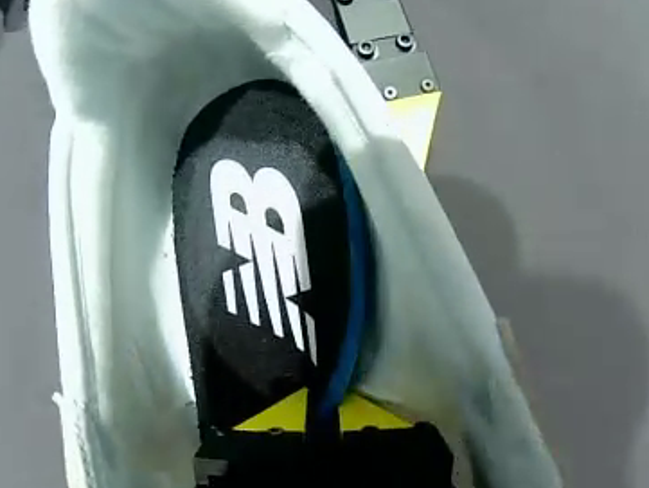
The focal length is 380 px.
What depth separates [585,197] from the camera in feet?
0.46

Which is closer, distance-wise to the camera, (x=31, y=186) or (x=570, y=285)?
(x=570, y=285)

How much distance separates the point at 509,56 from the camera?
15.4cm

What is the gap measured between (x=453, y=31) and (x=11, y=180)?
0.26 metres

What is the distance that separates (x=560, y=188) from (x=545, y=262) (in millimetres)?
34

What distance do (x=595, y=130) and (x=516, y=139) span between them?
48 mm

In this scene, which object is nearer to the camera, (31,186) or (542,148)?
(542,148)

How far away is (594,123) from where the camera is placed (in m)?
0.14

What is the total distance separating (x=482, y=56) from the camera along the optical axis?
155mm

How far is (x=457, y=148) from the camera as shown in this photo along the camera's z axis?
0.15 metres

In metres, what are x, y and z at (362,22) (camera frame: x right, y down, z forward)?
(0.011, -0.067, 0.101)

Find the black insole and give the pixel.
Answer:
[263,262]

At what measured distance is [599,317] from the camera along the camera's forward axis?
0.13 m

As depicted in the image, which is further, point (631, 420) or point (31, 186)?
point (31, 186)

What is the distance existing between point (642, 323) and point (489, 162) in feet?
0.34

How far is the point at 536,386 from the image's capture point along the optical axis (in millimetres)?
128

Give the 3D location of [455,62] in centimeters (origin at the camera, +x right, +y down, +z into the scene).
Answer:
(6.1, -8.5, 15.6)

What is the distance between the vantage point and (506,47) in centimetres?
15.5
